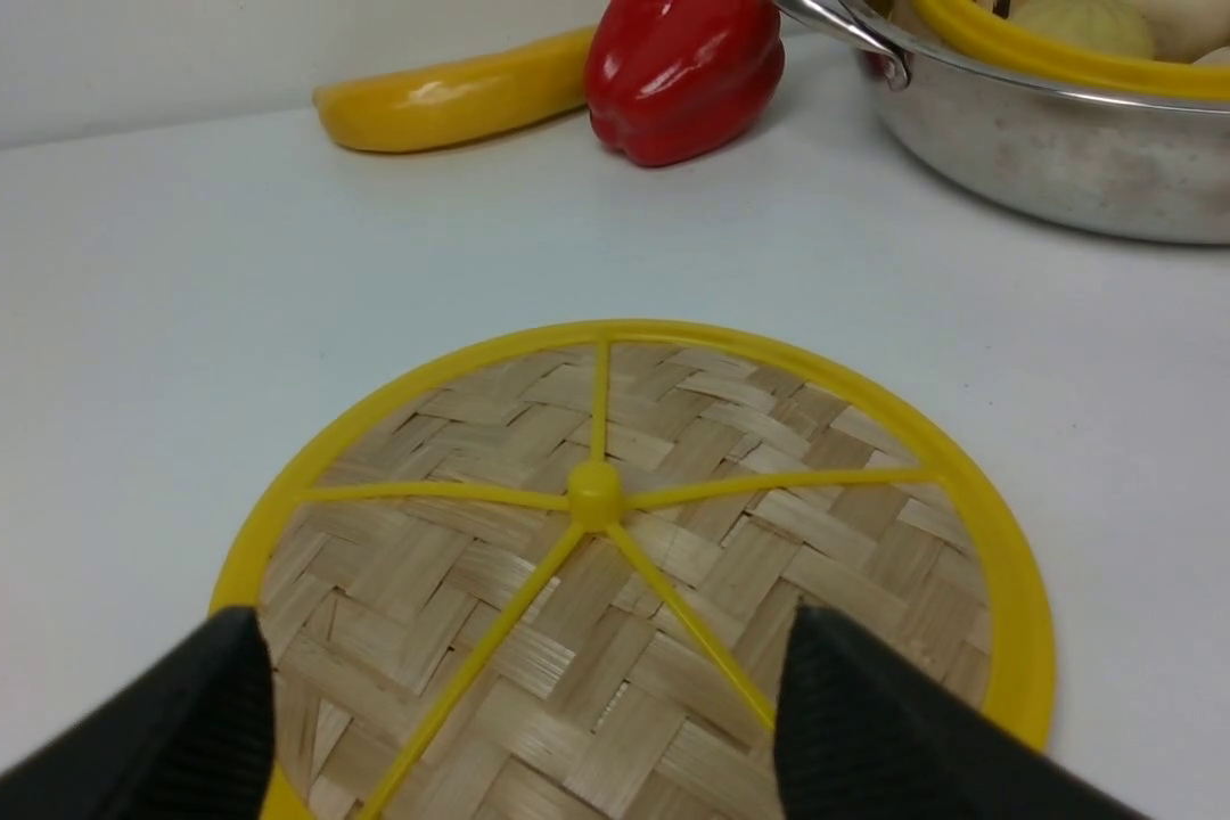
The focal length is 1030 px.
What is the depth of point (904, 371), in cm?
33.1
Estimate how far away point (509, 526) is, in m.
0.274
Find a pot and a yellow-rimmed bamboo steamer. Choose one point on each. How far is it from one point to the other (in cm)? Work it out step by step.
Pot: at (1100, 161), depth ≈ 33.4 cm
Yellow-rimmed bamboo steamer: at (533, 554), depth ≈ 26.5 cm
Gap in the image plane ≈ 22.0 cm
Depth gap = 33.4 - 26.5 = 6.9 cm
Total distance = √(gap in the image plane² + depth gap²) = √(22.0² + 6.9²) = 23.1 cm
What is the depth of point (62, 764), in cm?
8.2
